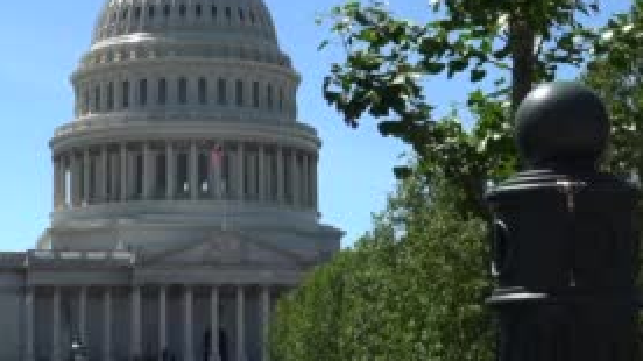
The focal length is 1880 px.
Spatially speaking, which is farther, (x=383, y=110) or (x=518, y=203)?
(x=383, y=110)

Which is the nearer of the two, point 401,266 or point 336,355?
point 401,266

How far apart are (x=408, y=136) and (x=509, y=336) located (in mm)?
11097

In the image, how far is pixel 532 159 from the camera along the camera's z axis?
1077 centimetres

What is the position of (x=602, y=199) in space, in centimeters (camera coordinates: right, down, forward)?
(155, 10, 1043)

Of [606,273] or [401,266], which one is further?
[401,266]

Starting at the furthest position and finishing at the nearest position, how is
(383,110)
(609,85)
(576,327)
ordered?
1. (609,85)
2. (383,110)
3. (576,327)

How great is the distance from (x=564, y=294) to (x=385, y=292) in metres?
55.1

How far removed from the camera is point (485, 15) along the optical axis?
834 inches

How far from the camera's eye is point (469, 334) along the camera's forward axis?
2099 inches

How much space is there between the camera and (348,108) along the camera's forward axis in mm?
21136

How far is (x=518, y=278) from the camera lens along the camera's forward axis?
10.5 meters

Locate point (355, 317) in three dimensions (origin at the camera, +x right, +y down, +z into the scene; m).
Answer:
(1.28, 5.21, 71.30)

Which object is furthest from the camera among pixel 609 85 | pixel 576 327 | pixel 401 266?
pixel 401 266

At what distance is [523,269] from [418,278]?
45.7m

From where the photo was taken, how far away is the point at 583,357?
1026cm

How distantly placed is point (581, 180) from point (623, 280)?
0.60 m

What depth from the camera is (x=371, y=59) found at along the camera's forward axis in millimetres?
21846

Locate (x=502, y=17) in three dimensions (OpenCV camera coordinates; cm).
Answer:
(203, -184, 2123)

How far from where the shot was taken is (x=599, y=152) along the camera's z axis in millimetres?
10663

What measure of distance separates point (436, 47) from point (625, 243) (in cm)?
1160

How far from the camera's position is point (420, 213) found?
6585 centimetres

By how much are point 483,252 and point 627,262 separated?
3972cm
